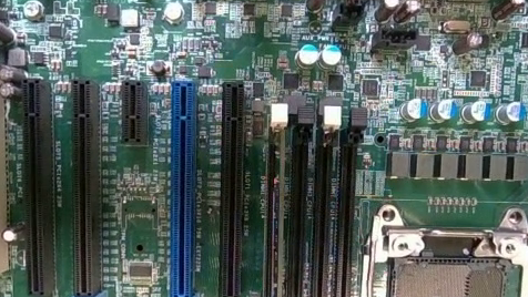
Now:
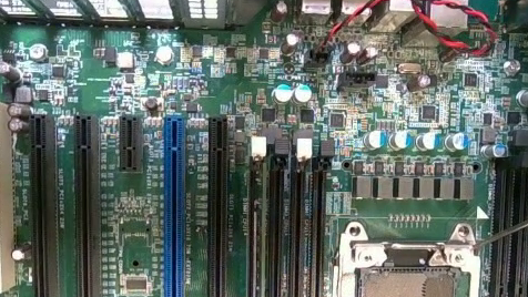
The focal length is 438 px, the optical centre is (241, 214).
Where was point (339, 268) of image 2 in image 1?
[370, 258]
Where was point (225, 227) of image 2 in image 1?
[240, 209]
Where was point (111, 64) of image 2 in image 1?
[114, 23]
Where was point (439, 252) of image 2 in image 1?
[487, 241]
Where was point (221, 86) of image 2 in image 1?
[237, 49]
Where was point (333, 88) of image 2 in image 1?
[366, 50]
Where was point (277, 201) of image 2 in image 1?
[300, 179]
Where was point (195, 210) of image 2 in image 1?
[207, 188]
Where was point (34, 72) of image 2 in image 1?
[29, 32]
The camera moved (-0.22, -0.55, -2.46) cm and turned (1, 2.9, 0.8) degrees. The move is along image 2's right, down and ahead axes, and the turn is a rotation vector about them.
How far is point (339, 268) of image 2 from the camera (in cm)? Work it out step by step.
Same point in image 1: (370, 258)
Lens distortion: small
With the camera's turn undone = (370, 258) rotated by (-1, -2.9, -0.8) degrees = (347, 263)
Parallax in x = 347 − 339 = 8 px, too small to triangulate
Estimated depth ≈ 21.4 cm
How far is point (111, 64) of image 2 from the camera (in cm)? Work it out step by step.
Same point in image 1: (114, 23)
Lens distortion: small
With the camera's turn undone = (114, 23) rotated by (-1, -2.9, -0.8) degrees = (88, 31)
Parallax in y = 31 − 64 = -33 px
Pixels from centre = 31 − 214 = -183 px
Depth = (focal length × move down − pixels from centre × move ahead) ÷ parallax = (438 × (-0.55) − (-183) × (-2.46)) ÷ (-33) = (-240.9 − 450.18) ÷ (-33) = -691.08 ÷ (-33) = 20.9 cm
